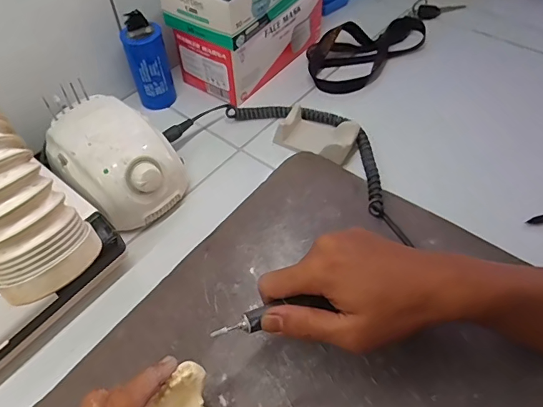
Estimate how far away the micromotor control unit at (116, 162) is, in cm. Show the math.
Opposite edges: (44, 102), (167, 212)
Real size ≈ 17.7 cm
Apparent size = √((167 − 44)² + (212 − 102)²) = 165 px
Focal length ≈ 440 px
Distance from the camera = focal length × real size ÷ apparent size = 440 × 17.7 ÷ 165 = 47.2 cm
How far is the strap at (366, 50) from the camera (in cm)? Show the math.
Opposite edges: (317, 89), (421, 20)
Real size ≈ 17.7 cm
Apparent size = √((421 − 317)² + (89 − 20)²) = 125 px
Distance from the camera = focal length × real size ÷ apparent size = 440 × 17.7 ÷ 125 = 62.3 cm
